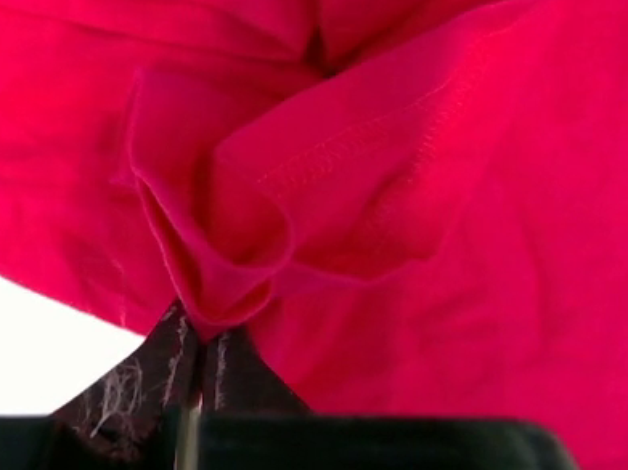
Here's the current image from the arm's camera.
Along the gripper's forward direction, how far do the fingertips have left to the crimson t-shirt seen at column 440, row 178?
3.4 cm
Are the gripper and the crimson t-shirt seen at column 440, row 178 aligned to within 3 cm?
no
